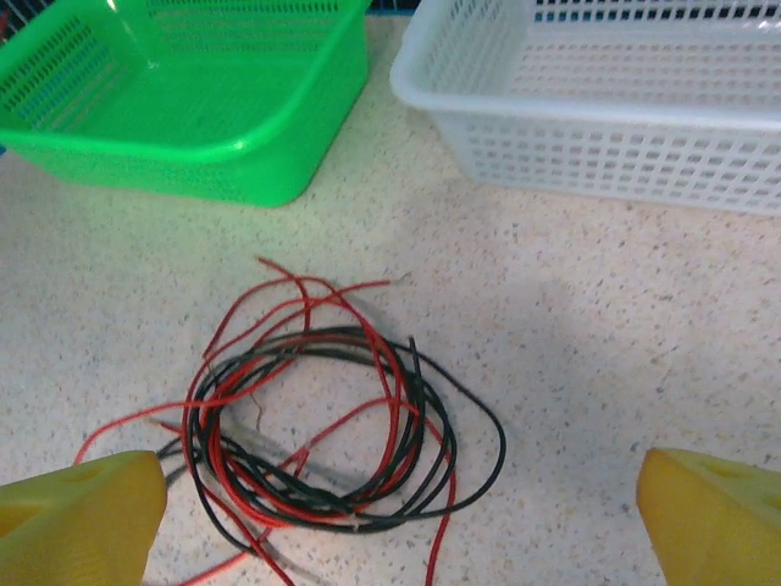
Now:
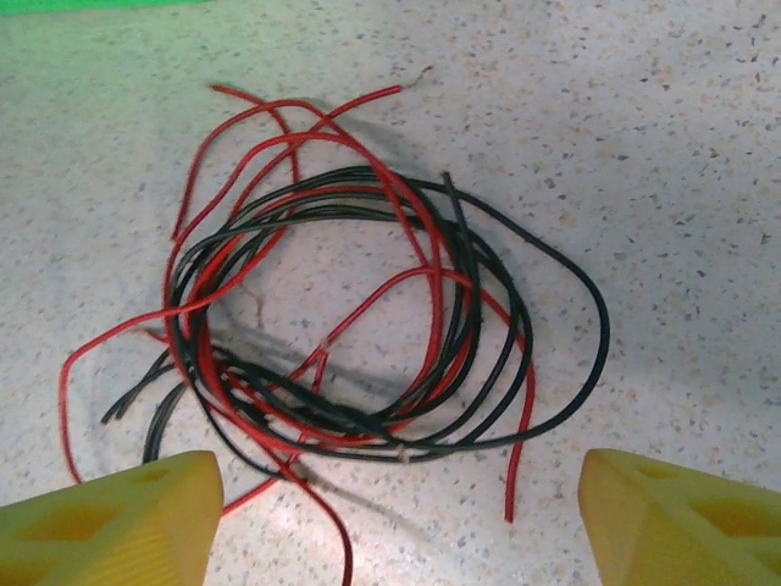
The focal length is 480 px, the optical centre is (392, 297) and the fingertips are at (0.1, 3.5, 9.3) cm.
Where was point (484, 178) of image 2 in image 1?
[435, 347]
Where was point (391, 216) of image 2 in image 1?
[371, 362]
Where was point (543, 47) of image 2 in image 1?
[480, 274]
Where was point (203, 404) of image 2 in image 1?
[196, 485]
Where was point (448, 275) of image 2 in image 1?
[404, 406]
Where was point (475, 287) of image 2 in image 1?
[421, 417]
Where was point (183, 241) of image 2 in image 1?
[210, 360]
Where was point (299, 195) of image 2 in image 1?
[307, 339]
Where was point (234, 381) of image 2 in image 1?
[233, 464]
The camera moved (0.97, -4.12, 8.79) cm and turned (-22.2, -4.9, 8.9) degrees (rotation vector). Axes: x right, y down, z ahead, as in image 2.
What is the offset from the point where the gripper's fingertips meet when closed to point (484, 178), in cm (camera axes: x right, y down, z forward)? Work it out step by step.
Match in image 1: (435, 347)
Lens distortion: small
With the camera's turn undone = (435, 347) rotated by (22.2, 4.9, -8.9) degrees = (472, 146)
Parallax in y = 146 - 178 = -32 px
Pixels from centre = 146 - 297 = -151 px
Depth = (focal length * move down - pixels from centre * move ahead) / parallax = (480 * (-4.12) - (-151) * 8.79) / (-32) = (-1977.6 - (-1327.29)) / (-32) = -650.31 / (-32) = 20.3 cm
Right of the camera = (x - centre x) * depth / focal length = (484 - 392) * 20.3 / 480 = 3.9 cm
Down from the camera = (y - centre y) * depth / focal length = (178 - 297) * 20.3 / 480 = -5.0 cm
From the fingertips = (right, down, depth) - fingertips = (3.9, -5.0, 20.3) - (0.1, 3.5, 9.3) = (3.8, -8.5, 11.0) cm
Between the fingers? no
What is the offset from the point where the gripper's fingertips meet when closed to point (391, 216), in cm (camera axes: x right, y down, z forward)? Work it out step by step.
Match in image 1: (371, 362)
Lens distortion: small
With the camera's turn undone = (371, 362) rotated by (22.2, 4.9, -8.9) degrees = (408, 173)
Parallax in y = 173 - 216 = -43 px
Pixels from centre = 173 - 297 = -124 px
Depth = (focal length * move down - pixels from centre * move ahead) / parallax = (480 * (-4.12) - (-124) * 8.79) / (-43) = (-1977.6 - (-1089.96)) / (-43) = -887.64 / (-43) = 20.6 cm
Right of the camera = (x - centre x) * depth / focal length = (391 - 392) * 20.6 / 480 = 0.0 cm
Down from the camera = (y - centre y) * depth / focal length = (216 - 297) * 20.6 / 480 = -3.5 cm
From the fingertips = (right, down, depth) - fingertips = (0.0, -3.5, 20.6) - (0.1, 3.5, 9.3) = (-0.1, -7.0, 11.3) cm
Between the fingers? no
